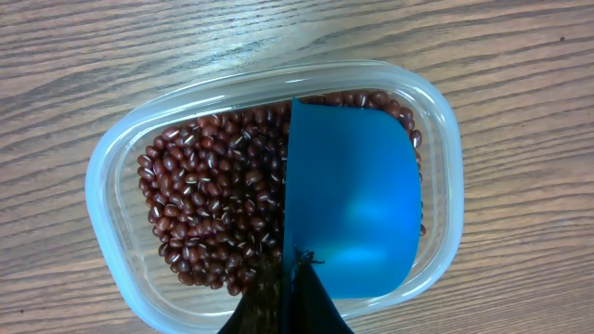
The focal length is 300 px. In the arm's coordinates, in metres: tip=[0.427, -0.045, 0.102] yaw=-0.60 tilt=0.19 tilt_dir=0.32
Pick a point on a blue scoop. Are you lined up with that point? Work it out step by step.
Blue scoop: at (354, 184)
Where the gripper would land: (281, 208)
Error right in the picture ≈ 0.023 m
Error up in the picture ≈ 0.024 m
Picture right, in the arm's axes = (cos(yaw), sin(yaw)) = (cos(-0.60), sin(-0.60)) = (0.825, -0.565)
Picture up, in the arm's axes = (-sin(yaw), cos(yaw)) = (0.565, 0.825)
Move = error right × picture right + error up × picture up = 0.023 × (0.825, -0.565) + 0.024 × (0.565, 0.825) = (0.033, 0.007) m
Target = tip + move = (0.427, -0.045) + (0.033, 0.007) = (0.460, -0.038) m
Distance to move = √(0.033² + 0.007²) = 0.034 m
Lined up (within 0.02 m)? 0.034 ≥ 0.02, so no
